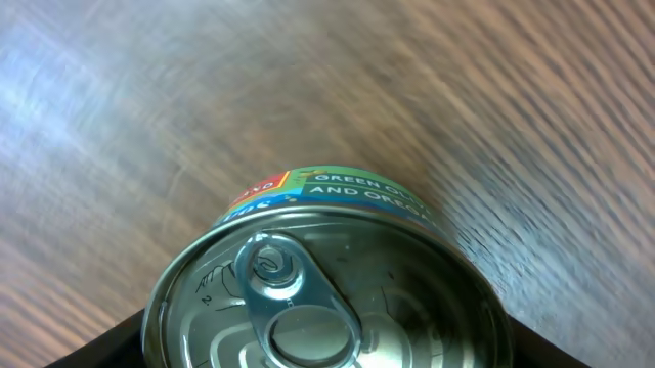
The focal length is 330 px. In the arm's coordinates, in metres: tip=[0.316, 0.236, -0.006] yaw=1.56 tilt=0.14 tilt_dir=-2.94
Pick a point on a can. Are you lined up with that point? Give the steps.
Can: at (323, 280)
Where the gripper would land: (323, 304)
Error right in the picture ~ 0.001 m
Error up in the picture ~ 0.022 m
Picture right, in the arm's axes = (cos(yaw), sin(yaw)) = (cos(1.56), sin(1.56)) = (0.011, 1.000)
Picture up, in the arm's axes = (-sin(yaw), cos(yaw)) = (-1.000, 0.011)
Move = error right * picture right + error up * picture up = 0.001 * (0.011, 1.000) + 0.022 * (-1.000, 0.011) = (-0.022, 0.001) m
Goal = tip + move = (0.316, 0.236) + (-0.022, 0.001) = (0.294, 0.237) m
Length of the move = sqrt((-0.022)**2 + 0.001**2) = 0.022 m
Lined up (within 0.02 m)? 0.022 >= 0.02, so no
